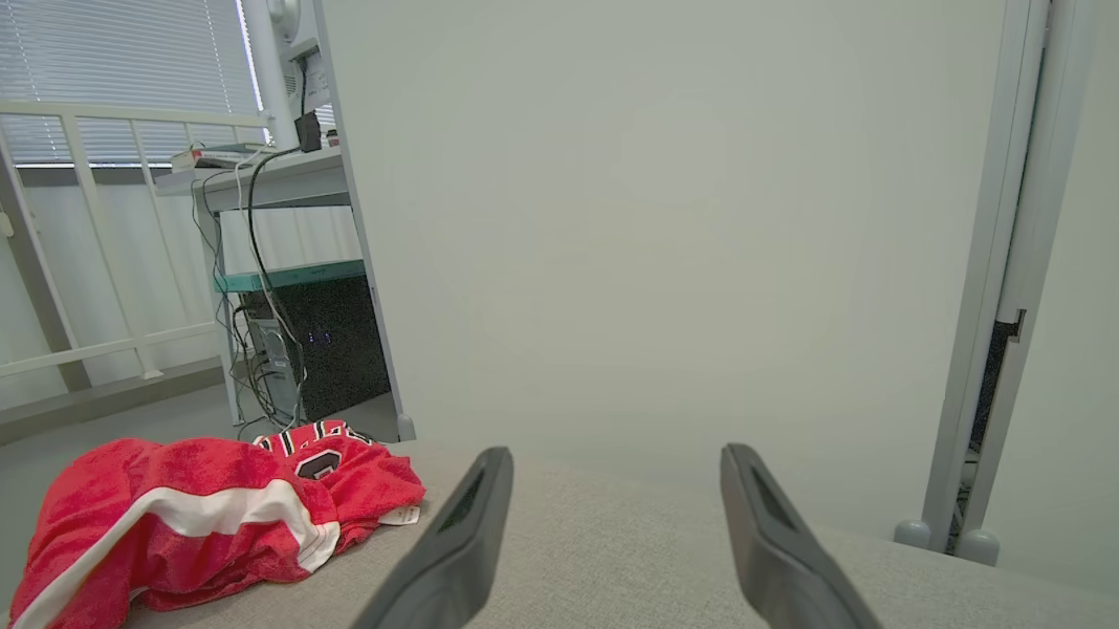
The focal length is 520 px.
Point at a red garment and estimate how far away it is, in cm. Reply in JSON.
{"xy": [188, 519], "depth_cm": 32.3}
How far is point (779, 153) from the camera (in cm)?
57.8
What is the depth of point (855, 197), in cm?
55.4
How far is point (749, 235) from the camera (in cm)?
62.2
